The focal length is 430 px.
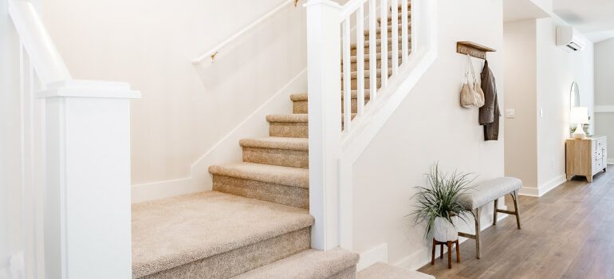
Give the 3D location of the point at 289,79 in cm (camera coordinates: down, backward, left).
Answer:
(-53, -377, 16)

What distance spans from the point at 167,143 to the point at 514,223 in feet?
10.7

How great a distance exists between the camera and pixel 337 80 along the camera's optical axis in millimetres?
2320

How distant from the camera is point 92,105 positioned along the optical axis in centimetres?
112

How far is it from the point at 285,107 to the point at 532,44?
375 centimetres

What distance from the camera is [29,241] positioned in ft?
5.52

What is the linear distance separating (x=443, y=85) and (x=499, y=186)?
3.30 feet

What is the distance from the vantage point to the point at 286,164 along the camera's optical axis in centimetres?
289

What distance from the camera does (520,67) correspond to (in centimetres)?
566

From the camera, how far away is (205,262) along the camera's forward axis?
5.77ft

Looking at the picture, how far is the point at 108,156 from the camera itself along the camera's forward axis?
116 cm

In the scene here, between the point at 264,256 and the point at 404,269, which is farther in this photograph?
the point at 404,269

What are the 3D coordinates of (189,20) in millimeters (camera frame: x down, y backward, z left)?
(-823, -2975, 812)

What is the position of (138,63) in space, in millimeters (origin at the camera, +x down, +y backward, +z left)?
(-476, -2695, 1055)

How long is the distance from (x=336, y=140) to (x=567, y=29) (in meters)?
5.57

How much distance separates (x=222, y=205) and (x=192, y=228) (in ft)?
1.67

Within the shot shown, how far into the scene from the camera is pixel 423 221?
3.07 m

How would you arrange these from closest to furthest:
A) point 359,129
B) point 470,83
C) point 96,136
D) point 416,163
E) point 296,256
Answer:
1. point 96,136
2. point 296,256
3. point 359,129
4. point 416,163
5. point 470,83

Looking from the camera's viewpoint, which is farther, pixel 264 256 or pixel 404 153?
pixel 404 153

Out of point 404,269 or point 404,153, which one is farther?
point 404,153

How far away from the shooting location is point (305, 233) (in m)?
2.23

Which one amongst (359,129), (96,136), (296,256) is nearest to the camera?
(96,136)

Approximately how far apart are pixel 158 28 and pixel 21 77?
1.25 m
